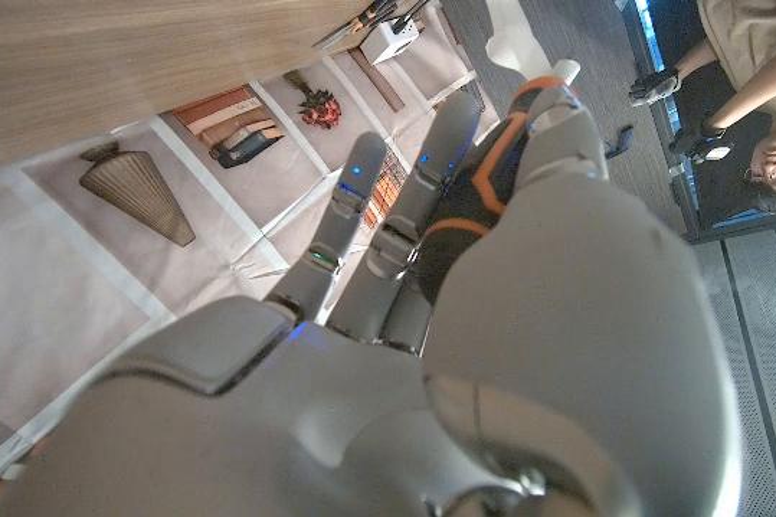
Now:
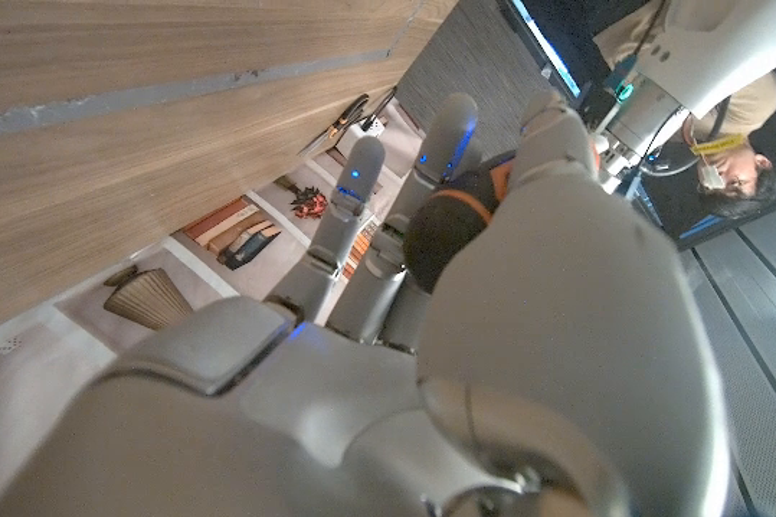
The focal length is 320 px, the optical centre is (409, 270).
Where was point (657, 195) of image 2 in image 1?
[702, 178]
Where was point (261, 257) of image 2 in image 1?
[259, 160]
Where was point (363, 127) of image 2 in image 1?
[394, 28]
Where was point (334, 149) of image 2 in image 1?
[358, 49]
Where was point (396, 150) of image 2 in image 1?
[428, 65]
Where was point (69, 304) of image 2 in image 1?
[40, 172]
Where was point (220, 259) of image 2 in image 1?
[213, 154]
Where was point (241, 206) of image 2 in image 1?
[242, 97]
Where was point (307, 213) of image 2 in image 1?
[316, 120]
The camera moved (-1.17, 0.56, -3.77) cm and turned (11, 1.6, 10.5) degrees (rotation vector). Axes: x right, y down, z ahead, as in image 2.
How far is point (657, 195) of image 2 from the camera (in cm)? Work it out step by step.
In image 1: (702, 178)
Lens distortion: small
With the camera's turn undone = (702, 178) rotated by (-11, -1.6, -10.5) degrees = (658, 196)
Shift in x = 658 - 657 = 1 px, too small to triangulate
Estimated depth ≈ 190.4 cm
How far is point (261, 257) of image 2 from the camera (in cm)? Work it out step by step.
In image 1: (259, 160)
Lens distortion: small, but non-square pixels can throw off triangulation
Estimated depth ≈ 55.2 cm
